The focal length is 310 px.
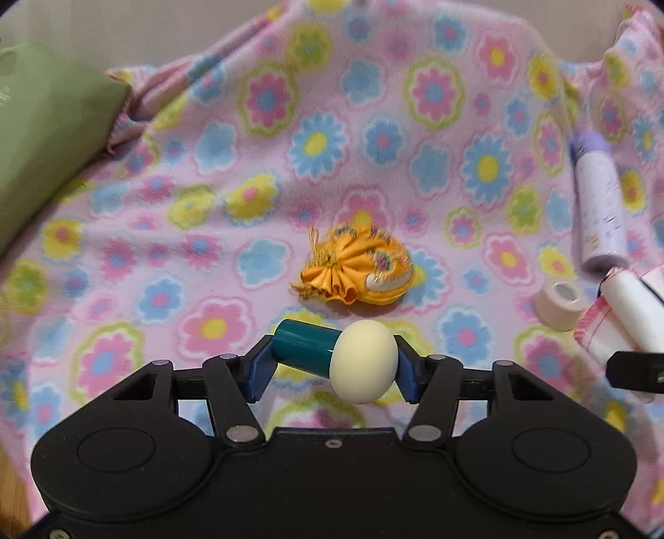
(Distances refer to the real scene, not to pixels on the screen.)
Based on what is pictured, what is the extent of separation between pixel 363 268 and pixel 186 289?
15.3cm

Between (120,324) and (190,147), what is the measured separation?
214 millimetres

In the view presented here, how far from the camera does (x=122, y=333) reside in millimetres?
200

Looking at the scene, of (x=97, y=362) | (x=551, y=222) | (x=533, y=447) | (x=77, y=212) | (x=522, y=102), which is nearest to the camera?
(x=533, y=447)

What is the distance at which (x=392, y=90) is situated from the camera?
10.90 inches

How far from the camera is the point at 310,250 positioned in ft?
0.955

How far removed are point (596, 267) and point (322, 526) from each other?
0.374 metres

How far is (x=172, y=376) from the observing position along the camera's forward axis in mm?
85

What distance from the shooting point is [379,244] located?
0.231 m

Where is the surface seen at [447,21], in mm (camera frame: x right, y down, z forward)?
(122, -272, 238)

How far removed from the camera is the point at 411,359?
115mm

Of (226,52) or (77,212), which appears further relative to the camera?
(226,52)

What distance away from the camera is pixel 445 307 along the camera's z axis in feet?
0.806

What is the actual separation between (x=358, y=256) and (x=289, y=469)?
185 mm

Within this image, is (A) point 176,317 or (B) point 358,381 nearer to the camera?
(B) point 358,381

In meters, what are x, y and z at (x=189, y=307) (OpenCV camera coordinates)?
(-0.121, 0.030, 0.235)

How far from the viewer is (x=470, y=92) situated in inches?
10.57

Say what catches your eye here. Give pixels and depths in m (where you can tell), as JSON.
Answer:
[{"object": "beige tape roll", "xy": [558, 305], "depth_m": 0.207}, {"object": "flowered blanket", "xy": [374, 125], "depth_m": 0.287}, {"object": "orange drawstring pouch", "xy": [357, 270], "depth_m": 0.223}, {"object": "green cushion", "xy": [46, 137]}]
